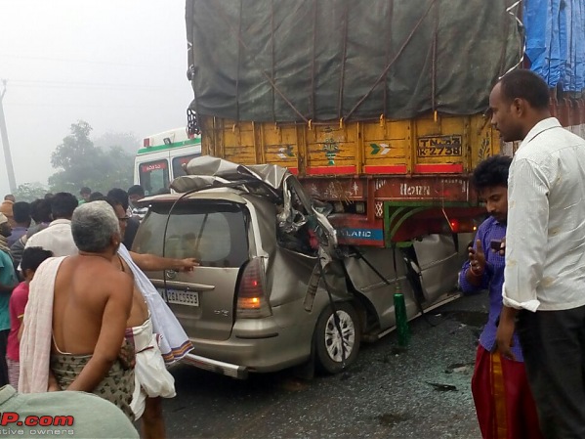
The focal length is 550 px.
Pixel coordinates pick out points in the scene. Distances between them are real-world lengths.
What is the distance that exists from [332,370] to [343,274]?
0.88m

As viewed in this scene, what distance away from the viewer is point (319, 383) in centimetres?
476

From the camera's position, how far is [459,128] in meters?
5.17

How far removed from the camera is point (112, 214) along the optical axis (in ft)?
9.26

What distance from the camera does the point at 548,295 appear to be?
7.78 feet

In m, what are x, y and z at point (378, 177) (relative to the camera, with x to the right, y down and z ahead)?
(0.87, -0.42, 5.60)

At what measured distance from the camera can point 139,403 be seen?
2916 mm

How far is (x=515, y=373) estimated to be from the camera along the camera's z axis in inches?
105

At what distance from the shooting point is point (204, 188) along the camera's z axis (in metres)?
4.84

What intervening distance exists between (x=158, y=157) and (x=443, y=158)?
25.7ft

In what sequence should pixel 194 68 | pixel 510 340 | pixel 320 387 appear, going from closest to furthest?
pixel 510 340 → pixel 320 387 → pixel 194 68

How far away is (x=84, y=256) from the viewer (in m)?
2.72

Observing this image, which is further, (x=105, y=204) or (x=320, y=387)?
(x=320, y=387)

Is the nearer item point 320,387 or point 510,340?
point 510,340

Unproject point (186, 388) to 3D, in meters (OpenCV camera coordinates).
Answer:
(-0.95, 1.50, 4.90)

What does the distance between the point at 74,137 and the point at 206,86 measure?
25.5 m

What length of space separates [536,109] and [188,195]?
9.92ft

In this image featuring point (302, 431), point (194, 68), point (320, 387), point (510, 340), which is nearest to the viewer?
point (510, 340)

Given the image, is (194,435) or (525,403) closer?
(525,403)

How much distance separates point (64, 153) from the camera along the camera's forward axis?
2927 cm

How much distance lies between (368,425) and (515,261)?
7.00 feet

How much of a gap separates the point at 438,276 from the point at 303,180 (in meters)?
1.96

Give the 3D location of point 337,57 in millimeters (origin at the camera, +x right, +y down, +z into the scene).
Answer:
(466, -1688, 5776)
